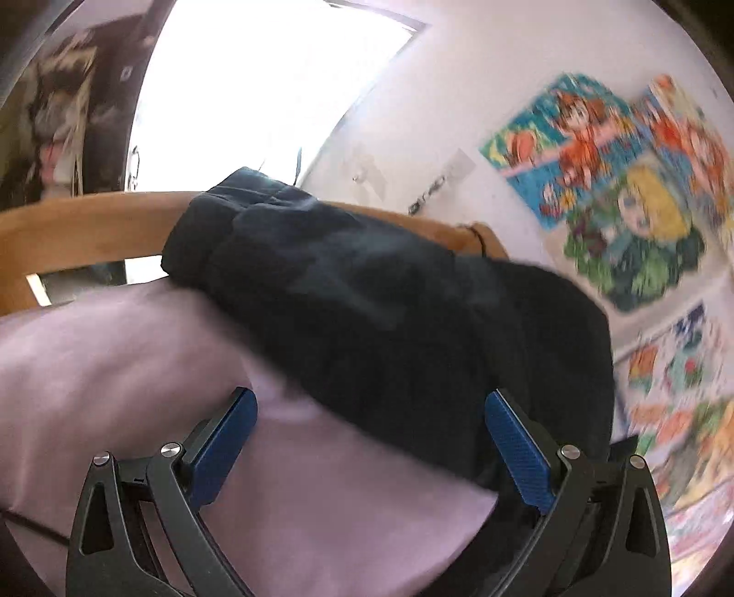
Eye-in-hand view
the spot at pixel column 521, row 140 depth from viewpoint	45.6 cm
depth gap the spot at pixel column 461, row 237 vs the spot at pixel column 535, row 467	41.2 cm
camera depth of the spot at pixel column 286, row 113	85.8 cm
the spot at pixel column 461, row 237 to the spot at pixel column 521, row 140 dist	28.2 cm
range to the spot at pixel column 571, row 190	40.6 cm
